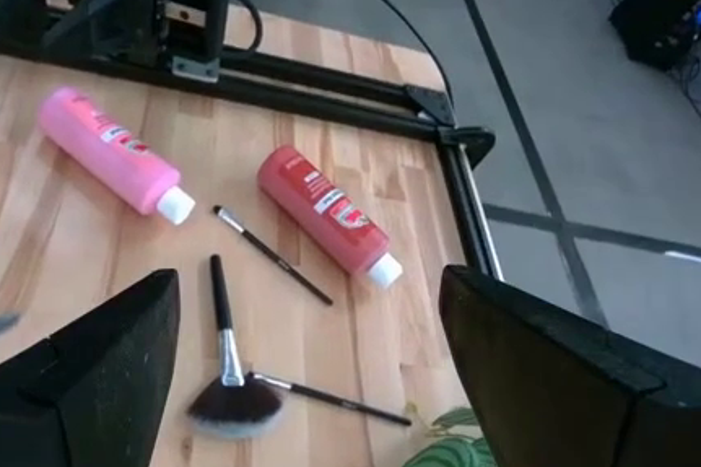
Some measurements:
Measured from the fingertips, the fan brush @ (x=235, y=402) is 31.2 cm away.
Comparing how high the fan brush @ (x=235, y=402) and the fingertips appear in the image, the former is lower.
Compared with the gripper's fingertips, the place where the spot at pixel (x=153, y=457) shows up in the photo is lower.
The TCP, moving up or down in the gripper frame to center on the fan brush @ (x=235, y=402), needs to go 21.8 cm down.
